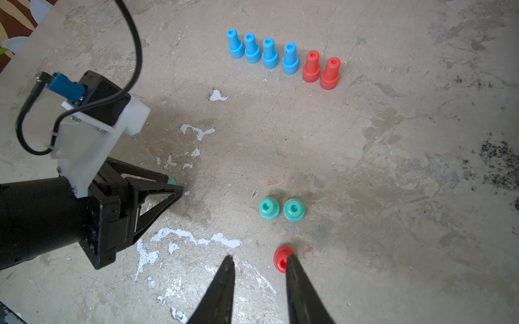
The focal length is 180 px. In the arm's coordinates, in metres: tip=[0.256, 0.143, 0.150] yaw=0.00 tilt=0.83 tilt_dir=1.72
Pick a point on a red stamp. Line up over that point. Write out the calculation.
Red stamp: pixel (281, 256)
Going straight down, the gripper lands at: (277, 248)
Error right in the image ≈ 0.006 m
Error up in the image ≈ -0.005 m
Image right, in the arm's axes = (cos(yaw), sin(yaw)) = (cos(0.00), sin(0.00)) = (1.000, 0.000)
Image up, in the arm's axes = (-sin(yaw), cos(yaw)) = (0.000, 1.000)
Move = error right × image right + error up × image up = 0.006 × (1.000, 0.000) + (-0.005) × (0.000, 1.000) = (0.006, -0.005) m
New position = tip + move = (0.256, 0.143) + (0.006, -0.005) = (0.262, 0.138) m
Distance to move = √(0.006² + (-0.005)²) = 0.008 m
Lined up to begin with (within 0.02 m)? 0.008 < 0.02, so yes
